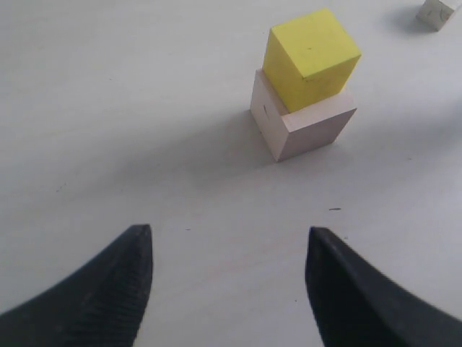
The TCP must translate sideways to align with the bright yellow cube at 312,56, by 0.070m to the right.
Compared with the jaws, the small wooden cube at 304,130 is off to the right.
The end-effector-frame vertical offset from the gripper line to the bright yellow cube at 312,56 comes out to 0.046m up.
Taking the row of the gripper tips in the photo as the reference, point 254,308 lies below it.
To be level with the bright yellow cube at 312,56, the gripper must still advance 0.218m.
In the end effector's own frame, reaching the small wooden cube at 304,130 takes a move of 0.073m to the right, 0.027m down and 0.242m forward.
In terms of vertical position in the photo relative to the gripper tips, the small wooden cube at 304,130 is further up.
